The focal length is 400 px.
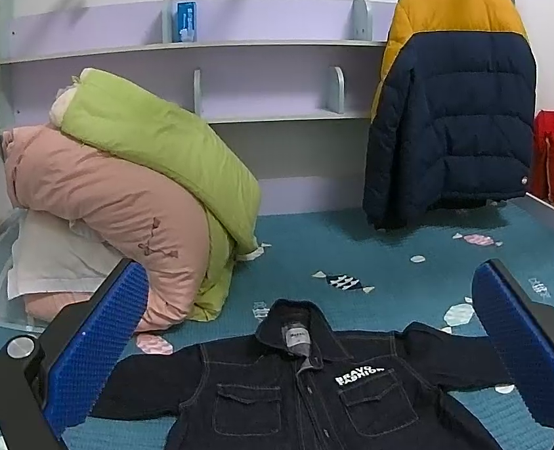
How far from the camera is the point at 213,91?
1.275 meters

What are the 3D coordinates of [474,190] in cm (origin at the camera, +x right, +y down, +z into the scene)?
(64.3, -9.6, 119.3)

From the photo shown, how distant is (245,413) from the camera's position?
0.688 meters

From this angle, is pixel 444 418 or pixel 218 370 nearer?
pixel 444 418

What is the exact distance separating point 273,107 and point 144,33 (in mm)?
516

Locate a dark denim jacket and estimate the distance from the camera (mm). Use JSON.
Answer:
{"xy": [311, 443], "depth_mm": 626}

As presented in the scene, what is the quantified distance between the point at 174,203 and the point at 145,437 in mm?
504

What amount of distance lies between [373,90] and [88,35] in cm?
102.0

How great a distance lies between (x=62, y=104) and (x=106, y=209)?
0.274 meters

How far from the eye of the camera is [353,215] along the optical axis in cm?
149.8

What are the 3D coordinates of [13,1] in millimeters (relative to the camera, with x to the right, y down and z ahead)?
(-996, -741, 1060)

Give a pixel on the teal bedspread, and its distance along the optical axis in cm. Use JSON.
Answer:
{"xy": [376, 252], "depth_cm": 124.0}

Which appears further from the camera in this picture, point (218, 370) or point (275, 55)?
point (275, 55)

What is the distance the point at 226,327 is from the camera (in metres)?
0.947

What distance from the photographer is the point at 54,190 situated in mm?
817

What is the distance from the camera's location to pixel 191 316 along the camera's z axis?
971 millimetres

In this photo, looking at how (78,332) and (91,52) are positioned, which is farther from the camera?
(91,52)

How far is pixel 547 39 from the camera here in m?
1.391

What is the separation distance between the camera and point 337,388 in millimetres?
736
